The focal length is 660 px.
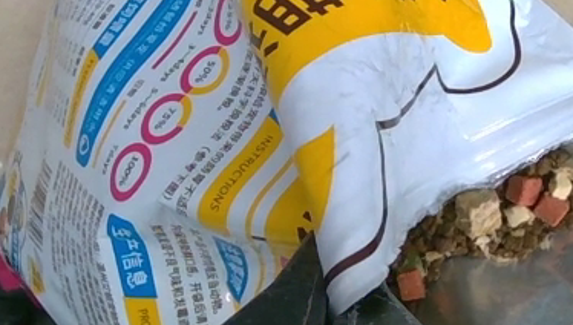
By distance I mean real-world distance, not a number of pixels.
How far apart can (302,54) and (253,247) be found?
53mm

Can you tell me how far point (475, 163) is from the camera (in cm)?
15.2

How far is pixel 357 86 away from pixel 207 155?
6.1cm

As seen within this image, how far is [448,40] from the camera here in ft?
0.534

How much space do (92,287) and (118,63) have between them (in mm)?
72

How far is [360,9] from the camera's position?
144mm

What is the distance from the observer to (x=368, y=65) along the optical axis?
0.138 metres

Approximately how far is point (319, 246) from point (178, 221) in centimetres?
7.6

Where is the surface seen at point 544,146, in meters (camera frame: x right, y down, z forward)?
(0.065, -0.004, 0.158)

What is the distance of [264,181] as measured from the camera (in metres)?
0.164

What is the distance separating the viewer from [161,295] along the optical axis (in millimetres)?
195

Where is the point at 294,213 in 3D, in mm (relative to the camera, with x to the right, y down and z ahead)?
(3, 12, 156)

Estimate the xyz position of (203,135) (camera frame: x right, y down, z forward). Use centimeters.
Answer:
(-2.2, -0.8, 18.6)

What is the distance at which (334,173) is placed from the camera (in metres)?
0.125

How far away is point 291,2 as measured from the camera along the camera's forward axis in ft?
0.487

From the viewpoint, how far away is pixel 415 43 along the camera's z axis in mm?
153

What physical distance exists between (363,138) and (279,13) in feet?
0.125

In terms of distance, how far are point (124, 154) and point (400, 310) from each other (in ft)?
0.432
